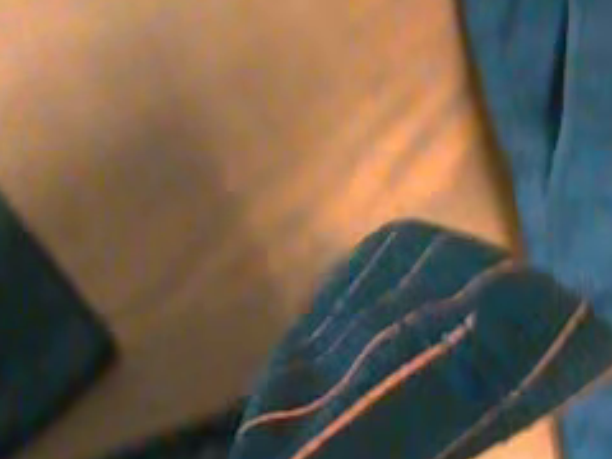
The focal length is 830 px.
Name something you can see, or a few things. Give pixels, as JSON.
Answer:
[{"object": "jersey", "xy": [391, 371]}]

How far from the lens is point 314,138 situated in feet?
1.418

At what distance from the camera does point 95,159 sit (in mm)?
428

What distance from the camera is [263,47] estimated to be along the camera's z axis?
44.3cm

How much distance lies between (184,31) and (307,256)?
0.138m

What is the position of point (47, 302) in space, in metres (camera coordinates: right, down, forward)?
(-0.133, 0.037, 0.410)

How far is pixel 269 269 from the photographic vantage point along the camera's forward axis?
1.366 ft

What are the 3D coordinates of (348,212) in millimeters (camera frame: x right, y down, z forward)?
(19, -8, 423)

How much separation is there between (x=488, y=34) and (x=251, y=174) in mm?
133

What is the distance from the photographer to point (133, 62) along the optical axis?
1.444 ft

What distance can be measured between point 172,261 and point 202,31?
125mm

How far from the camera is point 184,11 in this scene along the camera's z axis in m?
0.447

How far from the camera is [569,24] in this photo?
1.338 feet

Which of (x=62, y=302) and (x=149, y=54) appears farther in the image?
(x=149, y=54)

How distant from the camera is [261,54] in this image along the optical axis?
1.450 ft

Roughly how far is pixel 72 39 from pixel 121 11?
3.0 cm
